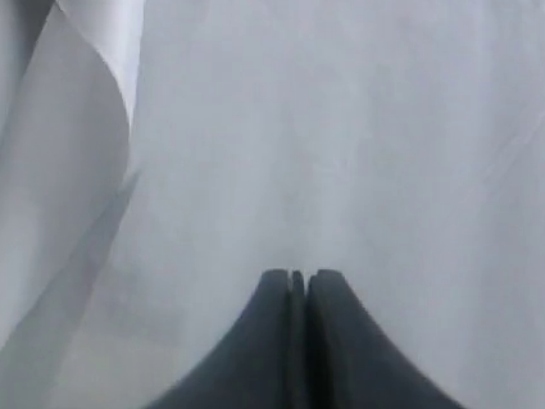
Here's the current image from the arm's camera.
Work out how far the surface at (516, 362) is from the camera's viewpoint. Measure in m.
approximately 0.709m
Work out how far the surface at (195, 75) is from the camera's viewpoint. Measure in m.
approximately 0.723m
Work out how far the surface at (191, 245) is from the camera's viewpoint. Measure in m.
approximately 0.698m
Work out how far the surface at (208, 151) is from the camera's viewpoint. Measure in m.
approximately 0.713m
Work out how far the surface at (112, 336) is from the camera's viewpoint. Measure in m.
approximately 0.679m
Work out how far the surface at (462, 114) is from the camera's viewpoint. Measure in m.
approximately 0.746m
